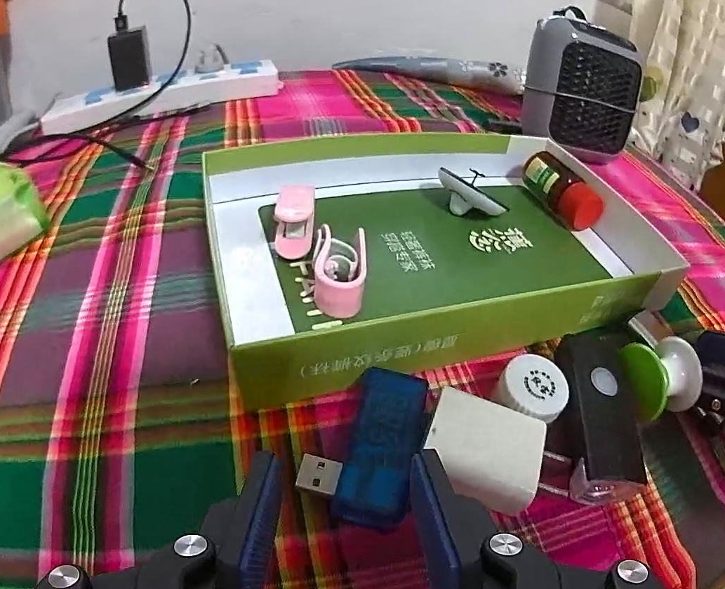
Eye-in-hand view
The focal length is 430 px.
1. Given the surface at (x=554, y=163) and the surface at (x=597, y=448), return the one closer to the camera.
surface at (x=597, y=448)
2. If I'm looking through this camera, how far away is the surface at (x=580, y=21)? In cm, please.
28.4
3. the depth at the surface at (x=60, y=84)? In cm, please.
48.2
